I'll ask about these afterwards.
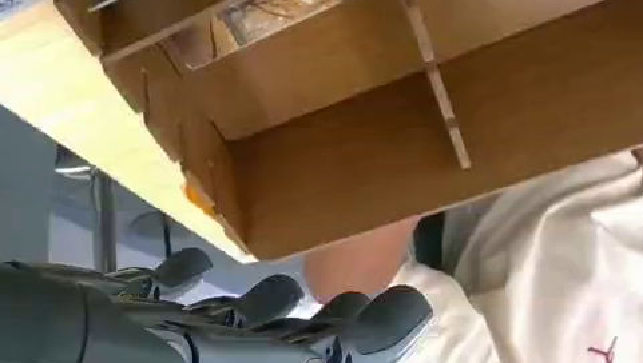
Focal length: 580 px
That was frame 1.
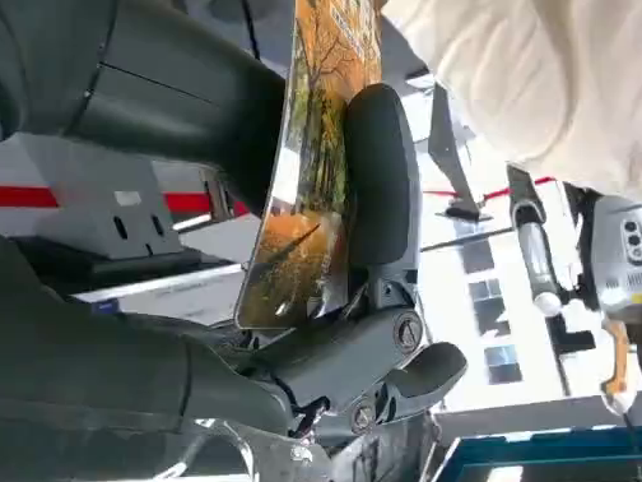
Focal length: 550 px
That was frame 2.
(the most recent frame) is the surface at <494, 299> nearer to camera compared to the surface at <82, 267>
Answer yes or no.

No

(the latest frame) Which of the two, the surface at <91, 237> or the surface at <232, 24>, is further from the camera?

The surface at <232, 24>

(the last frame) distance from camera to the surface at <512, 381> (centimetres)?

540.3 cm

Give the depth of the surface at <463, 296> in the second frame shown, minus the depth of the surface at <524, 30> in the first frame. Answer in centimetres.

540.6 cm

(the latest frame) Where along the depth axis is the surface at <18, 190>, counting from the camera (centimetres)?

105.7 cm

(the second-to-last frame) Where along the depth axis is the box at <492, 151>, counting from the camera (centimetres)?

23.5 cm

